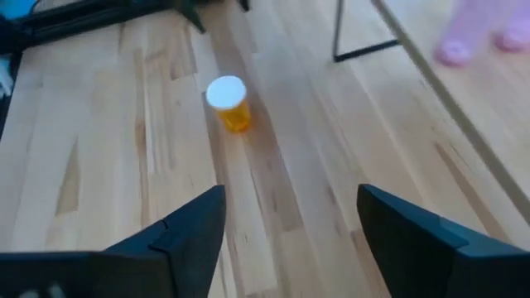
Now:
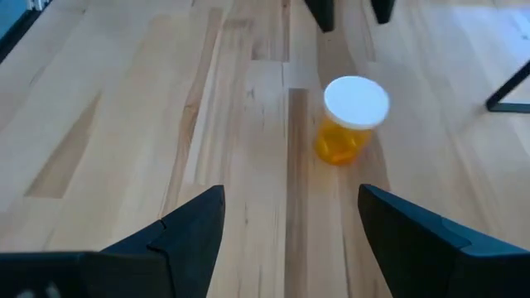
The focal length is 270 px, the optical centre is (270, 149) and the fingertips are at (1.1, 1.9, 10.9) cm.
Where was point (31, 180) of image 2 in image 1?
[56, 203]
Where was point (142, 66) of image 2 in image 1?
[98, 110]
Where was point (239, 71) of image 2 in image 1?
[165, 91]
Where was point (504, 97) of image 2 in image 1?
[339, 46]
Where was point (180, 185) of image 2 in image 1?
[147, 177]
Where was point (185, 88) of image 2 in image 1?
[132, 115]
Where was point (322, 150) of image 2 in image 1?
[228, 126]
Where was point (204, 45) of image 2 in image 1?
[136, 79]
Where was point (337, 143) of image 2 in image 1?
[236, 117]
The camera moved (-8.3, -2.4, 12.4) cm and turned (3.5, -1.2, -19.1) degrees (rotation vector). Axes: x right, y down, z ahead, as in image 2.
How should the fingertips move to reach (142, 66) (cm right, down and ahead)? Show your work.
In image 1: (98, 110)
Lens distortion: small, but there's too little parallax to triangulate reliably
Depth ~ 28.9 cm
Right of the camera ~ -13.8 cm
Down from the camera ~ -9.0 cm
From the fingertips = (right, down, depth) - fingertips = (-13.8, -9.0, 28.9) - (1.1, 1.9, 10.9) = (-14.9, -10.9, 18.0) cm
Would the fingertips close on that exact spot? no
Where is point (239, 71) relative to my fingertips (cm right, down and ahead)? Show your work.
In image 1: (165, 91)
Lens distortion: small
With the camera's turn undone = (165, 91) rotated by (-3.5, 1.2, 19.1) degrees = (194, 79)
Disparity in x = 194 - 239 = -45 px
Pixels from centre = 194 - 270 = -76 px
Depth = (focal length * move right - pixels from centre * move ahead) / disparity = (270 * (-8.3) - (-76) * 12.4) / (-45) = (-2241 - (-942.4)) / (-45) = -1298.6 / (-45) = 28.9 cm
Right of the camera = (x - centre x) * depth / focal length = (239 - 270) * 28.9 / 270 = -3.3 cm
Down from the camera = (y - centre y) * depth / focal length = (71 - 149) * 28.9 / 270 = -8.3 cm
From the fingertips = (right, down, depth) - fingertips = (-3.3, -8.3, 28.9) - (1.1, 1.9, 10.9) = (-4.4, -10.2, 18.0) cm
Would the fingertips close on that exact spot? no
